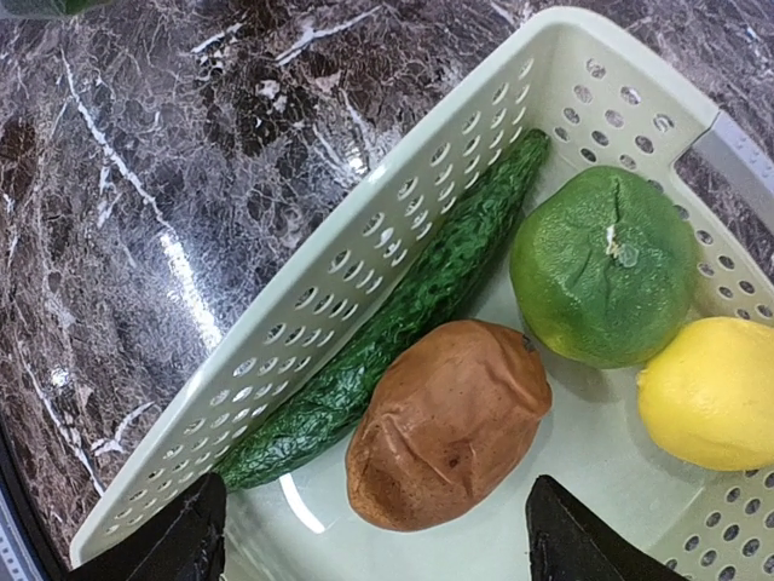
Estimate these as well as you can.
Q: In this picture, the dark green cucumber at 318,416 is left of the gripper or right? Reply in plain English.
A: Left, no doubt.
Q: If I wanted my jaws lined up with the lemon at 705,398, how far would I slide sideways? Reply in plain English.
A: Just about 11.6 cm to the right.
Q: How far must you still advance to be level with the dark green cucumber at 318,416? Reply in plain English.
A: 6.1 cm or so.
Q: how far forward must the claw go to be level with the lemon at 705,398
Reply in plain English.
A: Still 2.2 cm.
